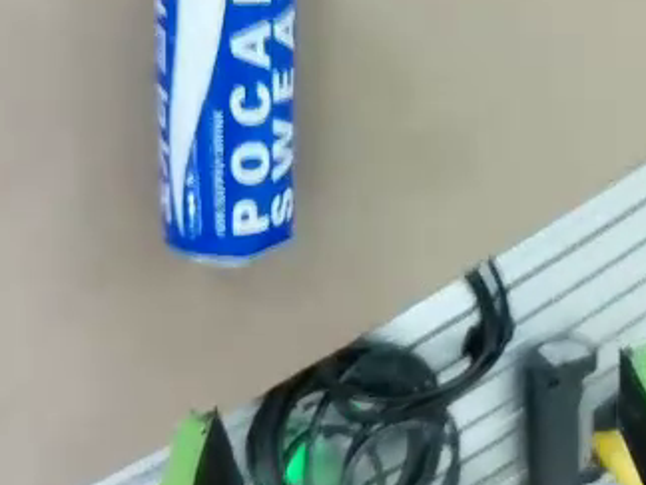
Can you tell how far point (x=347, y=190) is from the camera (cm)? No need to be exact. 33 centimetres
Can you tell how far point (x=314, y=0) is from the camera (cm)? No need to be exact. 29 centimetres
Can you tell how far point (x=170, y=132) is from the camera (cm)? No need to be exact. 26 centimetres
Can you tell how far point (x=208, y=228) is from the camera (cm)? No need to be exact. 26 centimetres
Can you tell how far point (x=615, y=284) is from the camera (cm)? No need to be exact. 52 centimetres
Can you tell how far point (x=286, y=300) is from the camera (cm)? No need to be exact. 34 centimetres
